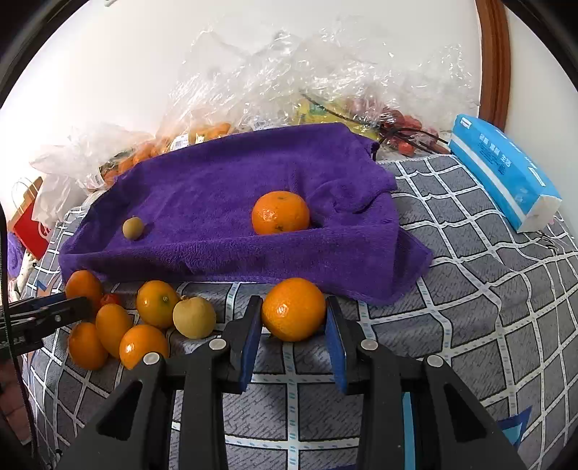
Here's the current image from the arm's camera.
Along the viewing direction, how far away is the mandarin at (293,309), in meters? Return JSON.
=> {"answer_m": 0.102}
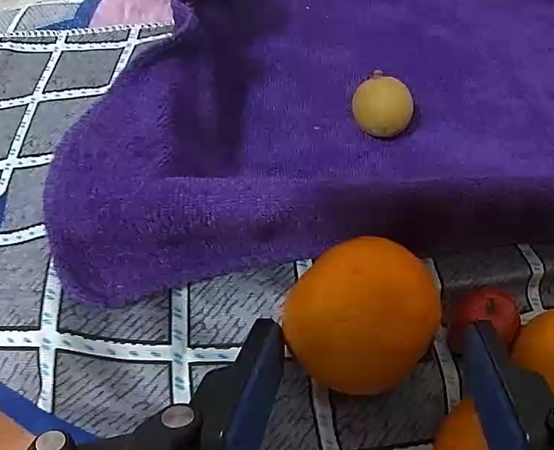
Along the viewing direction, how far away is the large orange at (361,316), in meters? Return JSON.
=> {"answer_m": 0.106}
